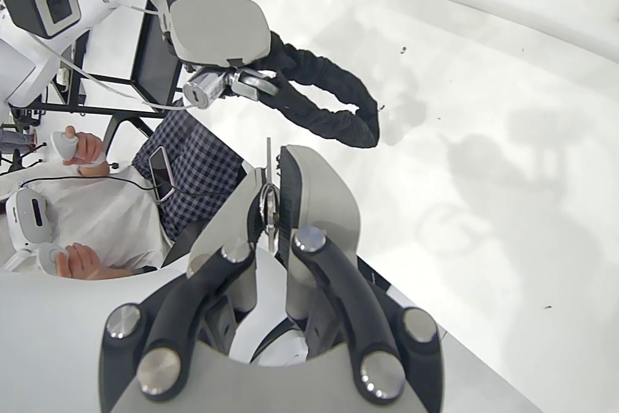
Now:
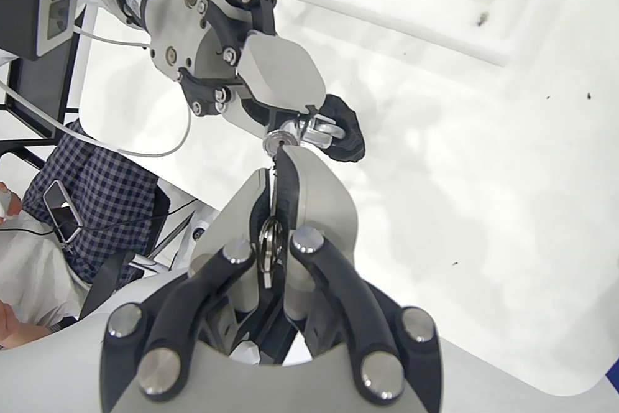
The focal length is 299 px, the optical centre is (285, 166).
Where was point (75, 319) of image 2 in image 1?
[155, 268]
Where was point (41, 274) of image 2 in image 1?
[138, 222]
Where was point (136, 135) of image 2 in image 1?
[228, 116]
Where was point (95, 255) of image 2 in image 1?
[180, 218]
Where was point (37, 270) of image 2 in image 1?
[135, 218]
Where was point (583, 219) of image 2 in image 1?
out of view
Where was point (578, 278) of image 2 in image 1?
out of view
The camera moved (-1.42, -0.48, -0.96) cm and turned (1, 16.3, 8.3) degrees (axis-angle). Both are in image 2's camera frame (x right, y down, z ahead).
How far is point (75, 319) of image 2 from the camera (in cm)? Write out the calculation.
Same point in image 1: (155, 268)
Lens distortion: too large to triangulate
Estimated depth ≈ 73.2 cm
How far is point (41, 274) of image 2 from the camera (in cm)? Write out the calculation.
Same point in image 1: (138, 222)
Lens distortion: too large to triangulate
Estimated depth ≈ 70.6 cm
